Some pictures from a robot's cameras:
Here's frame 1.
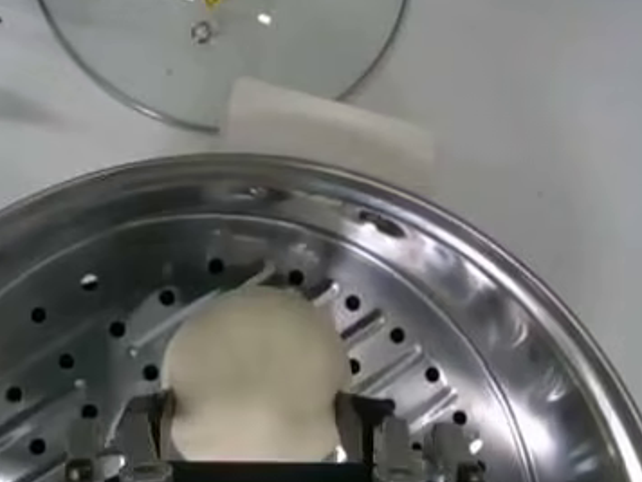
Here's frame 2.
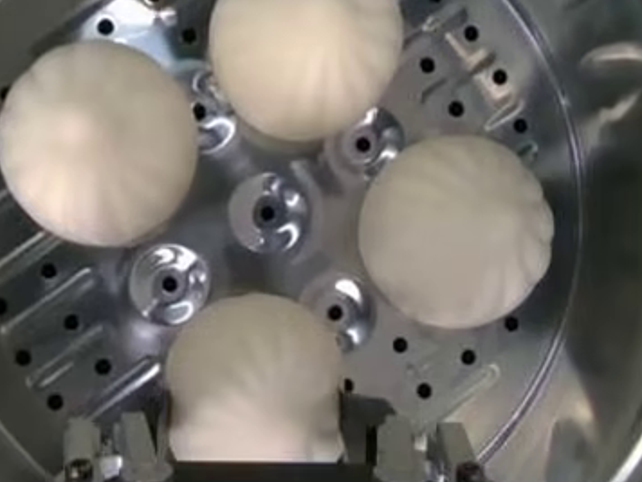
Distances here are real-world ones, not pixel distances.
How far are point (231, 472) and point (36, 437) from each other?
11.4 centimeters

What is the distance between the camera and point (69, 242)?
23.3 centimeters

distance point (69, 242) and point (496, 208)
16.8 centimeters

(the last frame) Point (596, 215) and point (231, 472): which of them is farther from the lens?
point (596, 215)

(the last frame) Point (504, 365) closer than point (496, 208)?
nope

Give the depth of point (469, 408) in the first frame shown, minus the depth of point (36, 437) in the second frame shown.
4.3 centimeters

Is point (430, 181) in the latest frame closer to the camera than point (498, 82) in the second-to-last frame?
yep

